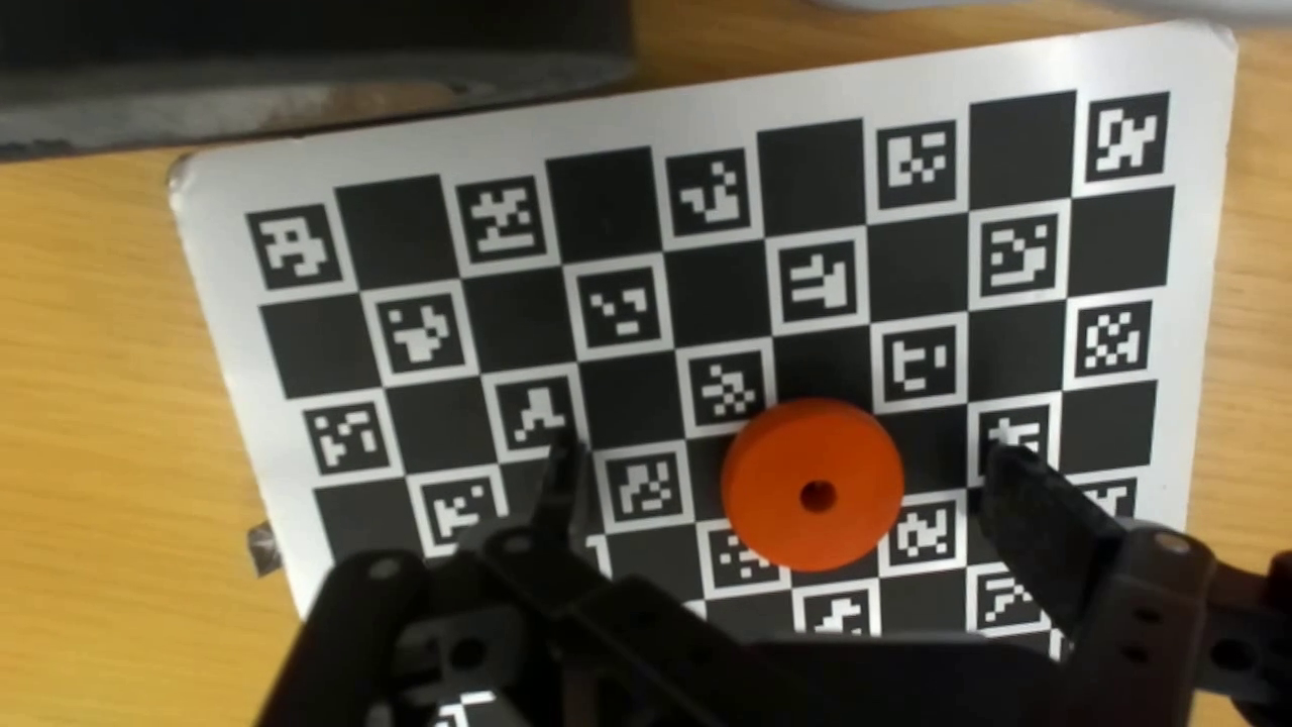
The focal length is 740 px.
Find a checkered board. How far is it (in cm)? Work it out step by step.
Pixel: (626, 395)
Edge pixels: (247, 450), (1205, 323)
Span in the image = sqrt((1205 - 247)^2 + (450 - 323)^2) = 966 px
Physical span: about 19.9 cm
Depth = focal length * physical span / span in the image = 740 * 19.9 / 966 = 15.2 cm
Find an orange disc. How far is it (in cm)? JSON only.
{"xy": [814, 486], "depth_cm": 15.8}
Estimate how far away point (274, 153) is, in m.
0.138
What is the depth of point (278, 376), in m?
0.150
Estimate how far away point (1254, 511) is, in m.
0.171
